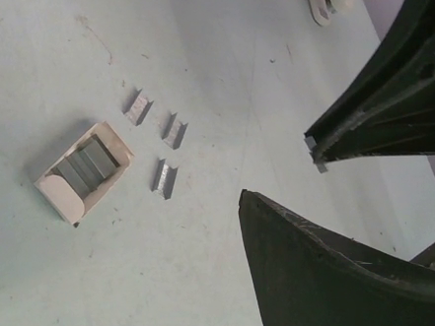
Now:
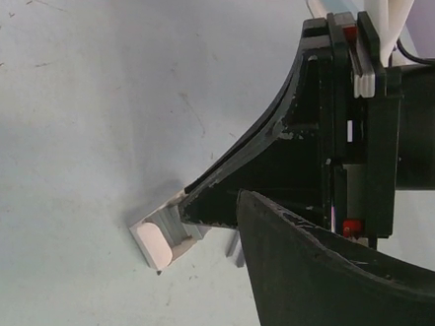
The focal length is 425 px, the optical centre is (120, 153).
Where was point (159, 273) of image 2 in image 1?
[76, 225]
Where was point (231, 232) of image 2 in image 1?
[154, 164]
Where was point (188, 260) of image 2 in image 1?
[108, 204]
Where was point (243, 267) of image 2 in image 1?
[171, 198]
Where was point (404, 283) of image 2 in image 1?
on the gripper
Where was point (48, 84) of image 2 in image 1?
out of view
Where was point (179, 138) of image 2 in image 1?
[81, 70]
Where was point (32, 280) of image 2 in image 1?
out of view
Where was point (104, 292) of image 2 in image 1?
[13, 260]
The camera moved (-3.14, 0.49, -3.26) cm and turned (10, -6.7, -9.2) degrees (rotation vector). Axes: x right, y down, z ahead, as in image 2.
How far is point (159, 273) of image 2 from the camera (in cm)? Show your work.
In image 1: (76, 225)
Lens distortion: small
Corrected for the turn = (76, 225) rotated by (-10, 6.7, 9.2) degrees = (107, 299)
Shift in x = 107 − 159 = -52 px
Pixels from centre = 107 − 120 = -13 px
Depth = (focal length × move right − pixels from centre × move ahead) ÷ shift = (425 × (-3.14) − (-13) × (-3.26)) ÷ (-52) = (-1334.5 − 42.38) ÷ (-52) = -1376.88 ÷ (-52) = 26.5 cm
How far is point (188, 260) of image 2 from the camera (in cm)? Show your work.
In image 1: (108, 204)
Lens distortion: small
Corrected for the turn = (108, 204) rotated by (-10, 6.7, 9.2) degrees = (144, 283)
Shift in x = 144 − 188 = -44 px
Pixels from centre = 144 − 120 = 24 px
Depth = (focal length × move right − pixels from centre × move ahead) ÷ shift = (425 × (-3.14) − 24 × (-3.26)) ÷ (-44) = (-1334.5 − (-78.24)) ÷ (-44) = -1256.26 ÷ (-44) = 28.6 cm
